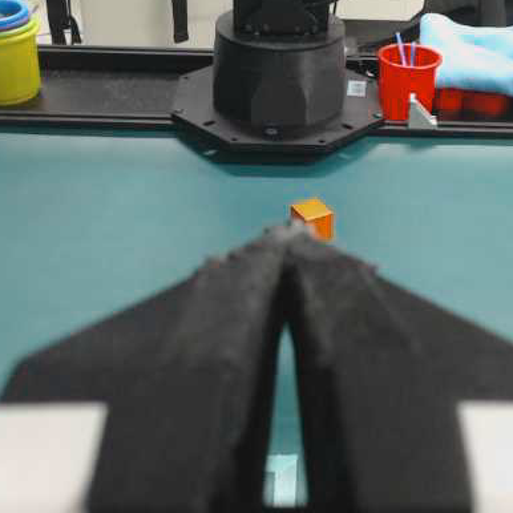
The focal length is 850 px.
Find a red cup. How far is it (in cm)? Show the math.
Pixel: (408, 80)
Endpoints: (379, 83), (435, 83)
Span in pixels = 435 - 379 = 56 px
Actual span ≈ 5.5 cm
Depth = focal length · actual span / span in pixels = 850 · 5.5 / 56 = 83.5 cm
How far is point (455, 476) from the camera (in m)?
0.059
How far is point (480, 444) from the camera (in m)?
0.062
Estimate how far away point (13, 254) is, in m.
0.643
